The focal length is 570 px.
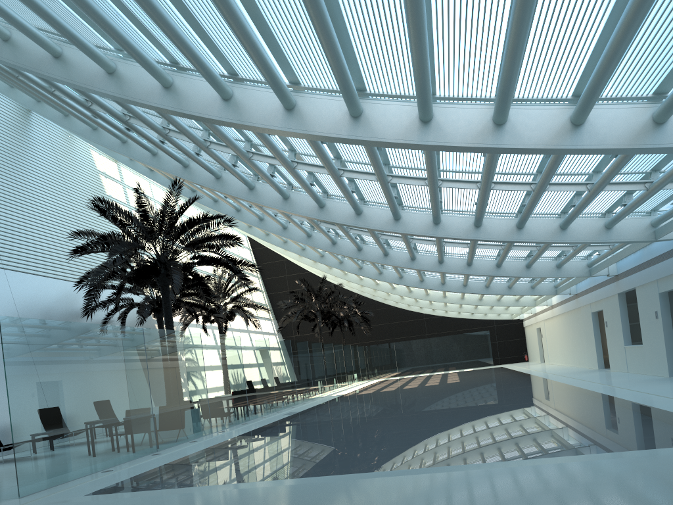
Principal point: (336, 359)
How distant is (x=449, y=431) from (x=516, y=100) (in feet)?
17.8

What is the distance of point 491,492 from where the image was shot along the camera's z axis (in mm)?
5351

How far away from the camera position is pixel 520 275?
1915 cm

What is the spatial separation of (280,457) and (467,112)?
5.89m

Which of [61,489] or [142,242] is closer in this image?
[61,489]

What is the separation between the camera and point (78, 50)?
8642 mm

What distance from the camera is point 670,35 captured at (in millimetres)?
22487

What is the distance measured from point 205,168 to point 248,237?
3383cm

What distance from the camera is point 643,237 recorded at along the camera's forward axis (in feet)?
42.0

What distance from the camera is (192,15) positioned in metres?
6.76

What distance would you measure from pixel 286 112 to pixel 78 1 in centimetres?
278

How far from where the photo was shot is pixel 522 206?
1207cm

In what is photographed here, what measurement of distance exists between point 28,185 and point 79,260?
3.12 m

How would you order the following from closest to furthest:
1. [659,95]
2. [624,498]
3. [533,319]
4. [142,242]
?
[624,498] < [659,95] < [142,242] < [533,319]

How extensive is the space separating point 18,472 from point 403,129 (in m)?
7.26

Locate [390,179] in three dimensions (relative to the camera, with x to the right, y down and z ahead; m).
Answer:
(1.02, -3.44, 10.95)

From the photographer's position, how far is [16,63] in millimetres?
8851

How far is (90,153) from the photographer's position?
26302mm

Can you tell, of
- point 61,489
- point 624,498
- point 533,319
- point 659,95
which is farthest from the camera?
point 533,319

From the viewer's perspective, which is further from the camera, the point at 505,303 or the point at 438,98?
the point at 505,303

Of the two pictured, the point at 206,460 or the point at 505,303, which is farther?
the point at 505,303

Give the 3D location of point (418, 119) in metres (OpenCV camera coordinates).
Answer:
(1.09, -3.20, 7.66)

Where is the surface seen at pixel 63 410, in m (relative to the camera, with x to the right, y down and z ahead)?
(-4.46, 0.84, 9.36)
